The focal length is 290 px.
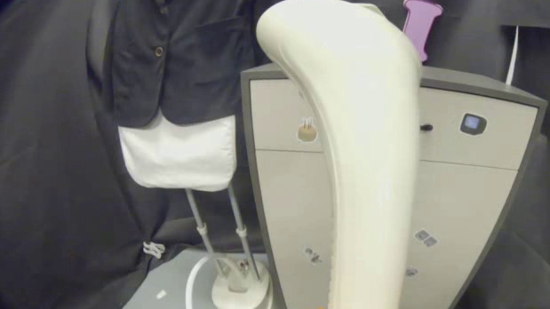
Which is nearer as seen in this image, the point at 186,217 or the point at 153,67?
the point at 153,67

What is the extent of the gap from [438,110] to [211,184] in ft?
1.621

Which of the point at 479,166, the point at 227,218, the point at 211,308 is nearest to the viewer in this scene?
the point at 479,166

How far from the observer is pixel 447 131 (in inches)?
16.89

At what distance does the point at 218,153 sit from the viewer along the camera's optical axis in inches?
24.33

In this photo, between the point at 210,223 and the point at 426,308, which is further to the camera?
the point at 210,223

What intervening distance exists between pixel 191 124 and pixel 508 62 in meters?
1.036

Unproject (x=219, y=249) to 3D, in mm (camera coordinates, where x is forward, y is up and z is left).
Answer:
(1596, -602, 350)

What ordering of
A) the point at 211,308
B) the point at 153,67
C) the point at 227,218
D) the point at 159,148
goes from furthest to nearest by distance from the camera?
the point at 227,218, the point at 211,308, the point at 159,148, the point at 153,67

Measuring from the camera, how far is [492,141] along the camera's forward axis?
408 millimetres

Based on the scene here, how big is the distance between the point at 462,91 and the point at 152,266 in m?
1.767

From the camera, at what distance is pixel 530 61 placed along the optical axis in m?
0.663

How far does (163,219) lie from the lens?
1598 millimetres

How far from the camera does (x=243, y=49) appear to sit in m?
0.559

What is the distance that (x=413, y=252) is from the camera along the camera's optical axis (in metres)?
0.552

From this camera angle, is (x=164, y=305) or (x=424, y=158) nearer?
(x=424, y=158)

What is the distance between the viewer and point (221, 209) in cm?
148.8

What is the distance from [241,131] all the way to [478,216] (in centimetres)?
53.6

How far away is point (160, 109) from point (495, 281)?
1219mm

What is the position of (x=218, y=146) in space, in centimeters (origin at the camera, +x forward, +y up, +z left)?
(61.4, 2.3, 12.2)

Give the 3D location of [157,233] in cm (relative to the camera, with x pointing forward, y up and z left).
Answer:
(160.0, -49.1, 73.5)

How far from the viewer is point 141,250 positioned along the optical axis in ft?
5.041

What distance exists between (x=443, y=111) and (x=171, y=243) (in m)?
1.658
